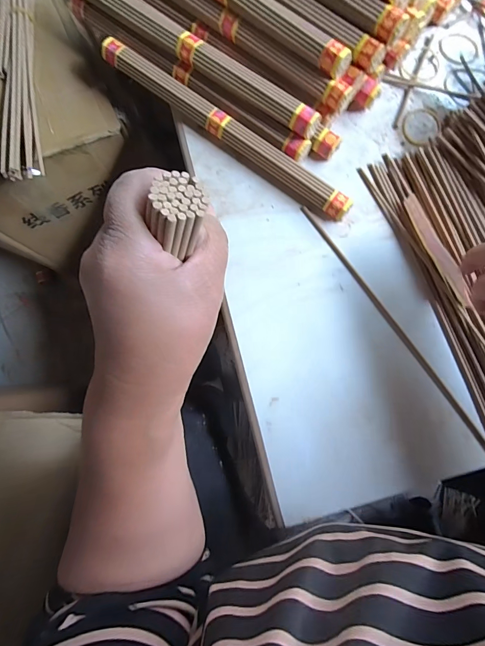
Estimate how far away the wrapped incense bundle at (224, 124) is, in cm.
37.2
